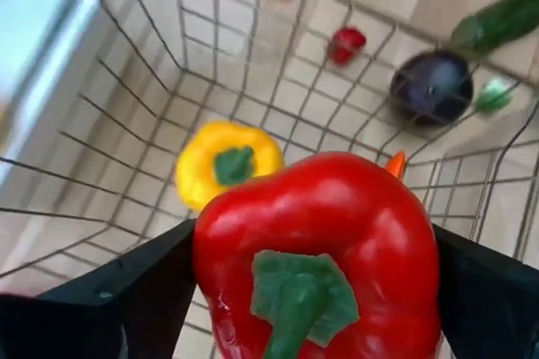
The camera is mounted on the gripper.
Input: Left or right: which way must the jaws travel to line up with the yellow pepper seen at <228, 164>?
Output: left
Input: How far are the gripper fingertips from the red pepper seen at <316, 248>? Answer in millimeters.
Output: 28
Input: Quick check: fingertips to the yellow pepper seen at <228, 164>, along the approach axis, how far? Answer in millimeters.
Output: 109
